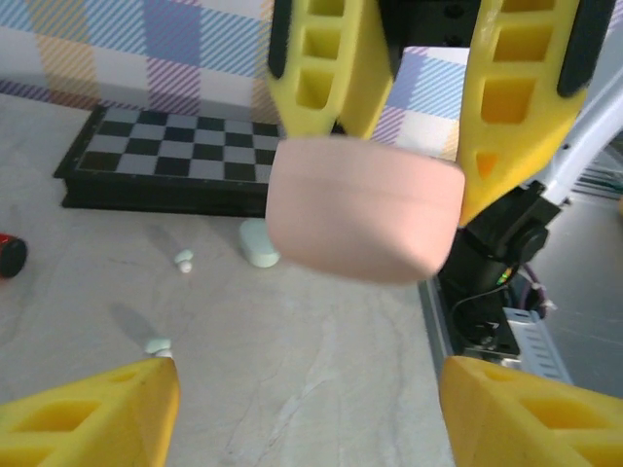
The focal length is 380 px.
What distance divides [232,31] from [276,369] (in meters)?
0.506

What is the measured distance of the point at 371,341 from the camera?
0.369 m

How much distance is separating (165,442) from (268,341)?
0.268 metres

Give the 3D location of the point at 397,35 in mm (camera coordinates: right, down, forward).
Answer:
(32, -70, 133)

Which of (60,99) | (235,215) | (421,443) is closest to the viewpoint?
(421,443)

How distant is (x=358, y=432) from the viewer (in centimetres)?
30.1

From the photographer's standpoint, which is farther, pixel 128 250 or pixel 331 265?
pixel 128 250

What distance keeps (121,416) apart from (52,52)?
29.46 inches

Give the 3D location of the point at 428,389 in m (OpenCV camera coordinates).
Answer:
(0.110, 0.139, 0.341)

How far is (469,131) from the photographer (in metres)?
0.091

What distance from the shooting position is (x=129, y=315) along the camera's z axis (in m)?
0.341

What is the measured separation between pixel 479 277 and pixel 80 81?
0.690 metres

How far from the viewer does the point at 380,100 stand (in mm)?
130

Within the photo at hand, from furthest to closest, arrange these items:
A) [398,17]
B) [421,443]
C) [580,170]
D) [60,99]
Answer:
1. [60,99]
2. [580,170]
3. [421,443]
4. [398,17]

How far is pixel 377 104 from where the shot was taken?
12.8 cm

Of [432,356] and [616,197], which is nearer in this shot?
[432,356]

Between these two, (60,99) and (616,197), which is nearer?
(60,99)

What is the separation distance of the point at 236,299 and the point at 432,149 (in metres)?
0.483

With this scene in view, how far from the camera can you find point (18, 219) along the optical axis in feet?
1.317

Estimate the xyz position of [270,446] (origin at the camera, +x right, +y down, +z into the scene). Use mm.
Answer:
(-27, 157, 282)

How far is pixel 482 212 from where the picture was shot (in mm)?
364

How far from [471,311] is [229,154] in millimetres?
348

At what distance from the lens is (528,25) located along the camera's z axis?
84mm
